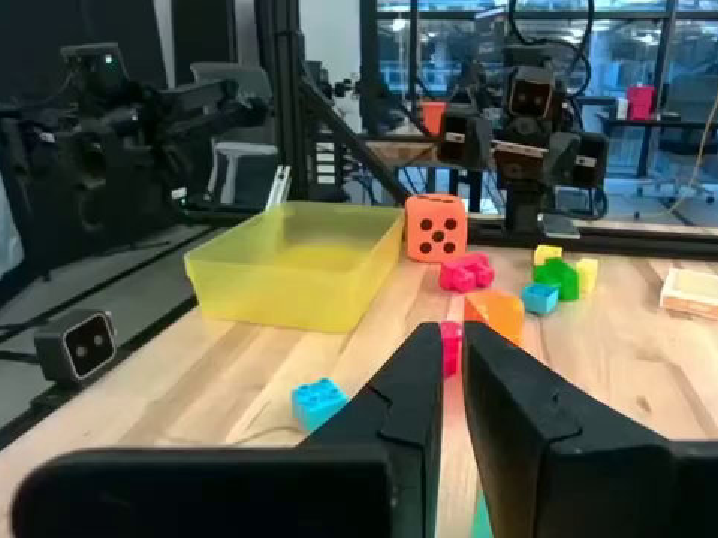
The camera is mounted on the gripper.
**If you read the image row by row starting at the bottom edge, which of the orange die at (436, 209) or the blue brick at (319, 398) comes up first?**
the blue brick

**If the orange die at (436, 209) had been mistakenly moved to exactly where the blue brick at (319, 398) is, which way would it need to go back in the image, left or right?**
right

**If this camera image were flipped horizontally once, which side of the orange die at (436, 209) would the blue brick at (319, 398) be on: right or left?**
right

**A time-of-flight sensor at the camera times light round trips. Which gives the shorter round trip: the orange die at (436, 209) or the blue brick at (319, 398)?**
the blue brick

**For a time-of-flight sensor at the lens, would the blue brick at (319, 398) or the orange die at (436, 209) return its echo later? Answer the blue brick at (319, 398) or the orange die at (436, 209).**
the orange die

